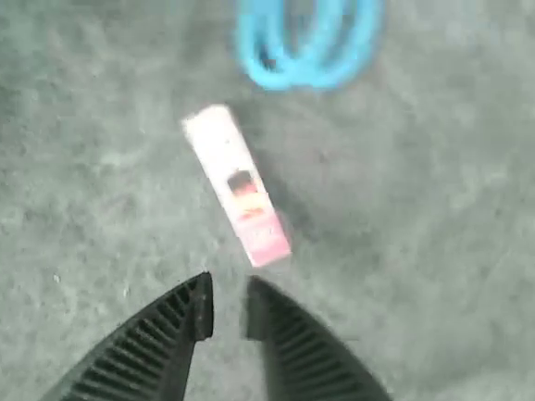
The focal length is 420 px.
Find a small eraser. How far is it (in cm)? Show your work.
Pixel: (237, 198)
Endpoints: (201, 110), (276, 260)
Size in pixels = √((276 − 201)² + (260 − 110)²) = 168 px
Actual size ≈ 6.6 cm
Distance = focal length × actual size / size in pixels = 420 × 6.6 / 168 = 16.5 cm
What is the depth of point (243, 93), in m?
0.16
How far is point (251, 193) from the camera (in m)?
0.16
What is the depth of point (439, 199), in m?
0.17
